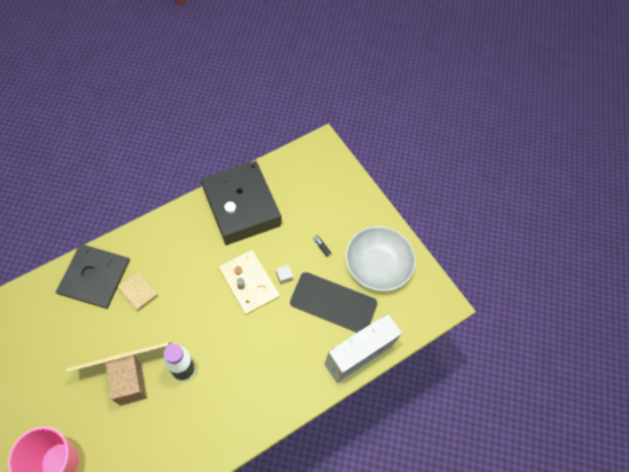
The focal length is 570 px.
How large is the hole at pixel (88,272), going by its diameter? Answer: 3 centimeters
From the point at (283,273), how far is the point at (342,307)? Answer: 13 centimeters
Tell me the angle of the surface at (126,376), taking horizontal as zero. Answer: 0°
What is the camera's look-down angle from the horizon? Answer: 64°
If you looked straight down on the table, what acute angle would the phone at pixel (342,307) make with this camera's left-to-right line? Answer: 21°
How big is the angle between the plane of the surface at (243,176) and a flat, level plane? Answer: 0°
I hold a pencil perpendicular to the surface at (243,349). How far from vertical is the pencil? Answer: 0°
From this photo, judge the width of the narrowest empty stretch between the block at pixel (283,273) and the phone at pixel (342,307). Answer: 1 centimeter
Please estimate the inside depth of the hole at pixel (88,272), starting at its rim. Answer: 1 centimeter
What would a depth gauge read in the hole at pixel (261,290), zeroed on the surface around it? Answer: 1 centimeter
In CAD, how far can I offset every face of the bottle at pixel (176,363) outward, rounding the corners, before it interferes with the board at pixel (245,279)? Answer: 13 centimeters
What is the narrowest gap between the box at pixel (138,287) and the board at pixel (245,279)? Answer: 13 centimeters
